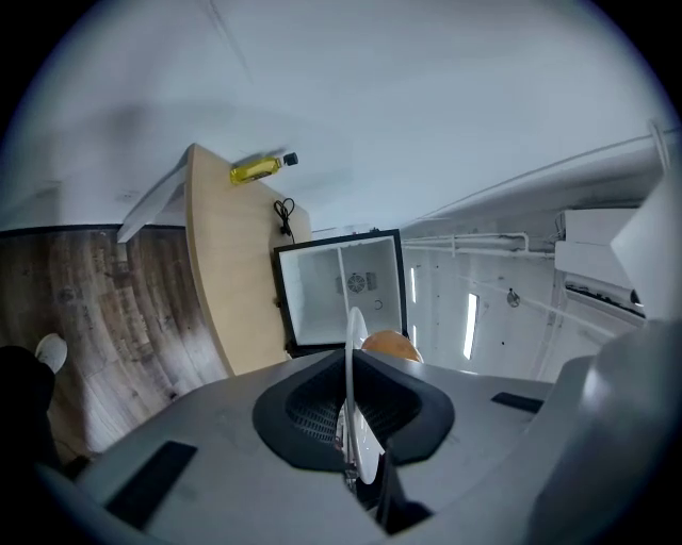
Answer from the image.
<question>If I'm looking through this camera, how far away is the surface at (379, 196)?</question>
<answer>Maybe 100.3 cm.</answer>
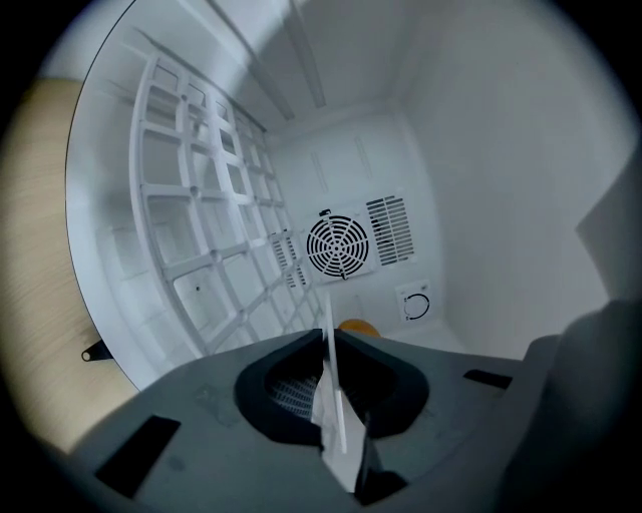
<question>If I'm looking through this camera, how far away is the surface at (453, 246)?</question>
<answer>Maybe 15.0 cm.</answer>
